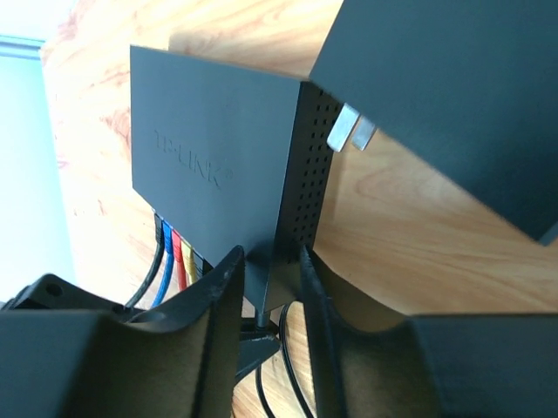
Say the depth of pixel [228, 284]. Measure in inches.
3.8 inches.
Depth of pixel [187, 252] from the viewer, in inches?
8.4 inches.
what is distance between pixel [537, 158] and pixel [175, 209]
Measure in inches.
6.8 inches.
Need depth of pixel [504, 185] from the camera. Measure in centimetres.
6.6 centimetres.
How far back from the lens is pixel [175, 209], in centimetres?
19.7 centimetres.
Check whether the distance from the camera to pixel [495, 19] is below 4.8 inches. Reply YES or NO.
YES.
